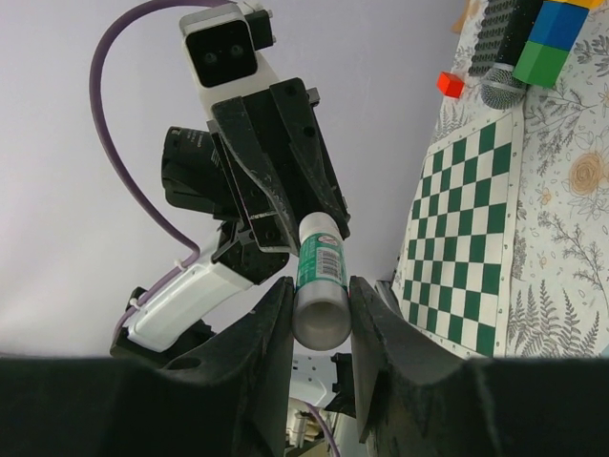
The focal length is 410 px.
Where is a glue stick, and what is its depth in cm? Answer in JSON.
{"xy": [322, 318], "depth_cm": 12.9}
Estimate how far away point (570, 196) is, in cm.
39.1
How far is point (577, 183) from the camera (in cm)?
38.4
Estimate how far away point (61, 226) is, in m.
0.81
